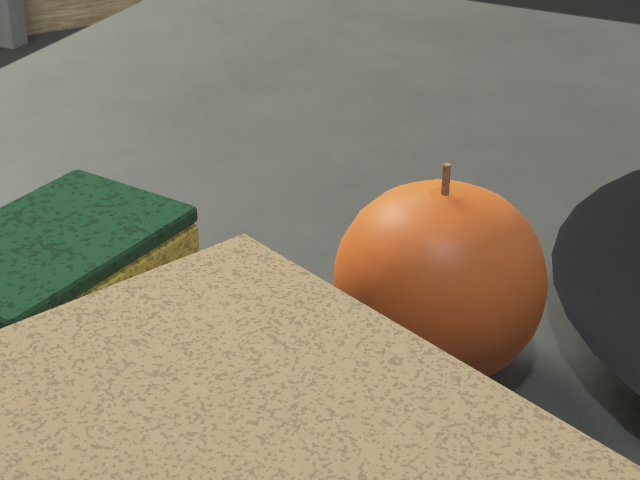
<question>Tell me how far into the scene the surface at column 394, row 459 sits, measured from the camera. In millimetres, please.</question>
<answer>~273 mm.</answer>
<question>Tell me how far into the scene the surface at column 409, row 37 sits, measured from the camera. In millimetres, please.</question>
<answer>~683 mm.</answer>
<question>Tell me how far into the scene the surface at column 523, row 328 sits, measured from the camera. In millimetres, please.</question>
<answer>~350 mm.</answer>
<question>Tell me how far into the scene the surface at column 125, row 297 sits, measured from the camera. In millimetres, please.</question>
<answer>~337 mm.</answer>
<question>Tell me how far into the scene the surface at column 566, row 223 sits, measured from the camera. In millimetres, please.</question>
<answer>~435 mm.</answer>
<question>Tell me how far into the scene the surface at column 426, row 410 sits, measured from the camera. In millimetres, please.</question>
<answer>~290 mm.</answer>
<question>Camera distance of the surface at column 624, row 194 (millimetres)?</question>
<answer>~461 mm.</answer>
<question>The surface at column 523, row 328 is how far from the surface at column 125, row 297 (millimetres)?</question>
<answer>~121 mm.</answer>
